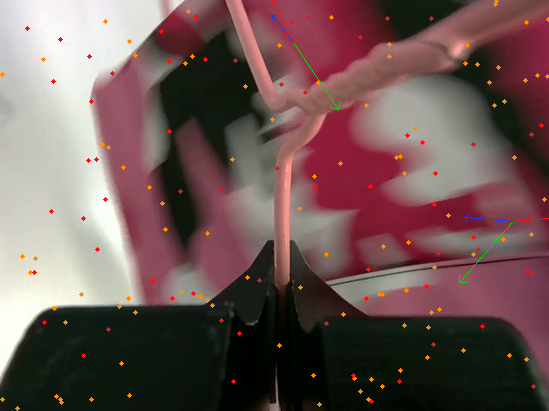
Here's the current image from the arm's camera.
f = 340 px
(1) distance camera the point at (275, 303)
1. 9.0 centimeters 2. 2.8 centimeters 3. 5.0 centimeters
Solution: 1.
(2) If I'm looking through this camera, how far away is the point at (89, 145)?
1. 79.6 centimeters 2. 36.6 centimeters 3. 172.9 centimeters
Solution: 2.
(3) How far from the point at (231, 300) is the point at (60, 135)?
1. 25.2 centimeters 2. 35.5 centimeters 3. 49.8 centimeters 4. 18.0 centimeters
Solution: 2.
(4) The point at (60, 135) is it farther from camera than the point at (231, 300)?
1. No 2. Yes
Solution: 2.
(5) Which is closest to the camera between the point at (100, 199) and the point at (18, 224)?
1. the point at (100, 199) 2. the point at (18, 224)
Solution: 2.
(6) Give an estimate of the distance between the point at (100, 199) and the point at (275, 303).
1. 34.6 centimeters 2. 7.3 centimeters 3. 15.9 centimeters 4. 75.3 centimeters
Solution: 1.
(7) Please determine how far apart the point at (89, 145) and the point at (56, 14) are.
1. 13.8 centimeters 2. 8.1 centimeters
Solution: 1.
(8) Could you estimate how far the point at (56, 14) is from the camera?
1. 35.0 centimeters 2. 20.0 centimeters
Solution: 1.
